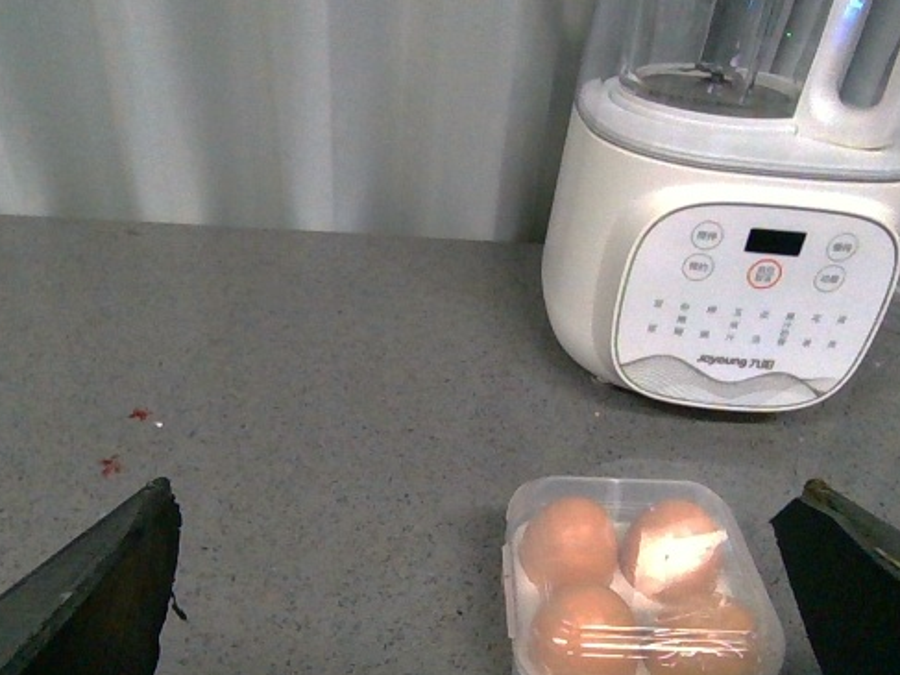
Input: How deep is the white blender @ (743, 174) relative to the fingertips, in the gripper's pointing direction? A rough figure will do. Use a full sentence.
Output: To be level with the white blender @ (743, 174), the gripper must still advance 0.31 metres.
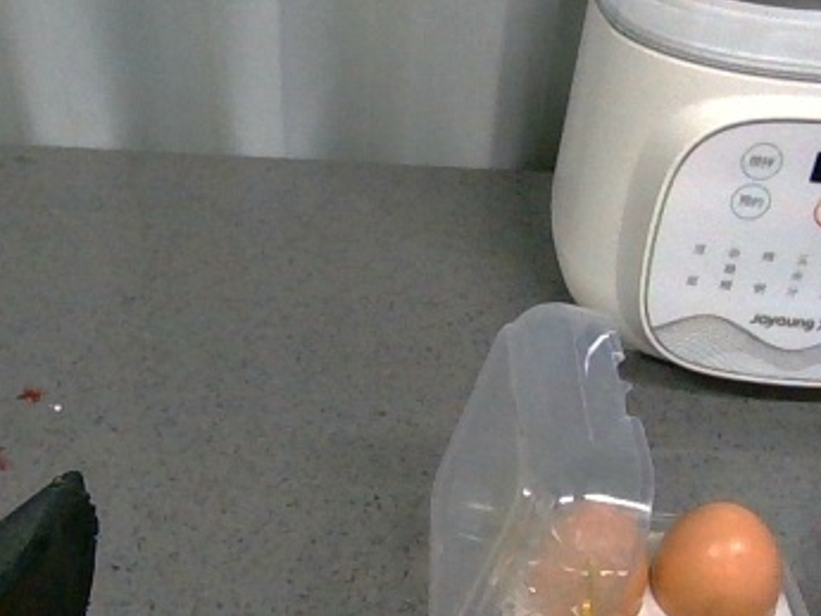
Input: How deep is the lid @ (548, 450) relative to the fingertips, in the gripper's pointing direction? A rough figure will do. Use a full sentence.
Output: To be level with the lid @ (548, 450), the gripper must still advance 0.12 metres.
